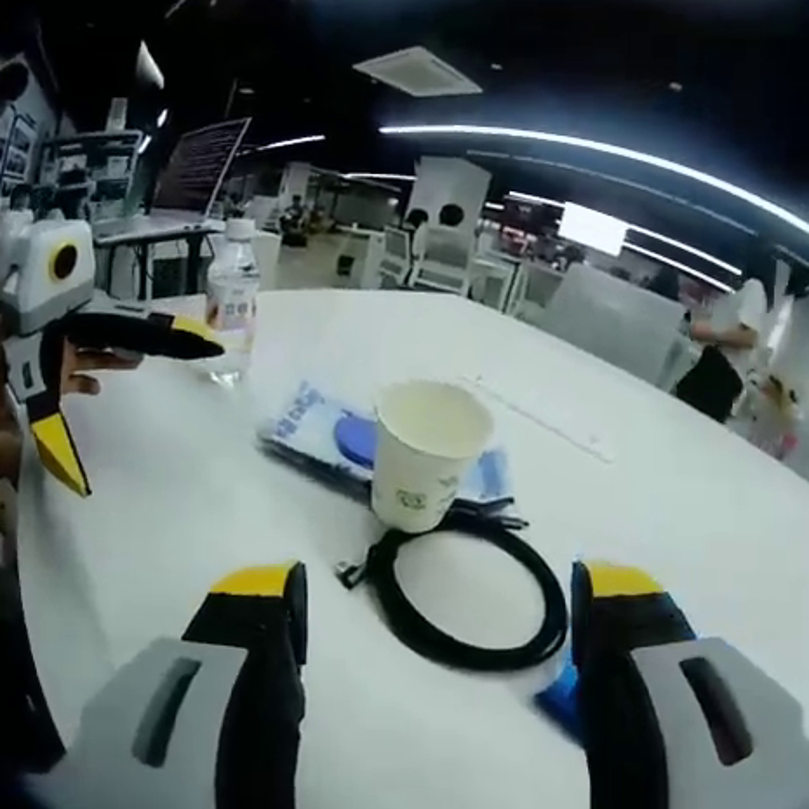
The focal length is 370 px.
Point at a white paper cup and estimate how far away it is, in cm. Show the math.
Position in the image: (435, 427)
Endpoints: (427, 529), (437, 381)
Apparent size = √((437 − 427)² + (529 − 381)²) = 148 px
Real size ≈ 9.6 cm
Distance from the camera = focal length × real size ÷ apparent size = 370 × 9.6 ÷ 148 = 24.0 cm
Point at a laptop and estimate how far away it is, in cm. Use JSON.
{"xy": [202, 153], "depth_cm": 56.5}
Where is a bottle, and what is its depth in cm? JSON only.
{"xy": [234, 274], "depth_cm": 31.2}
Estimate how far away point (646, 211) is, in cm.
375.7
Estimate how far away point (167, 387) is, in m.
0.325
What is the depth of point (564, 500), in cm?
34.9
